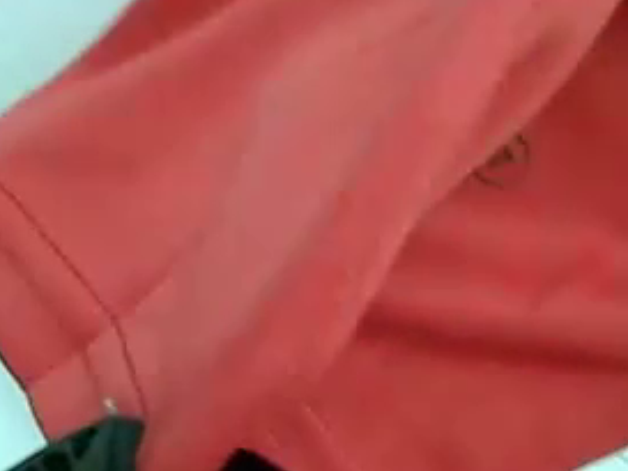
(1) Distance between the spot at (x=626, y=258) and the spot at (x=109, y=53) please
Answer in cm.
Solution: The direct distance between the spot at (x=626, y=258) and the spot at (x=109, y=53) works out to 11.1 cm.
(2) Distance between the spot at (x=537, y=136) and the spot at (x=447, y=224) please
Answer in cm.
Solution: The direct distance between the spot at (x=537, y=136) and the spot at (x=447, y=224) works out to 2.5 cm.
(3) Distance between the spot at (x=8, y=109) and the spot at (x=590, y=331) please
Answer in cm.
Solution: The direct distance between the spot at (x=8, y=109) and the spot at (x=590, y=331) works out to 12.9 cm.
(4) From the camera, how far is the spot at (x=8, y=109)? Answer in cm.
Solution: The spot at (x=8, y=109) appears at a camera distance of 21.7 cm.
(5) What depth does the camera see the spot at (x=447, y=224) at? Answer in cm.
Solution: The camera sees the spot at (x=447, y=224) at a depth of 21.0 cm.
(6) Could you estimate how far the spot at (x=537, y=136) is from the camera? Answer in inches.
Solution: From where the picture was taken, the spot at (x=537, y=136) is about 8.4 in away.
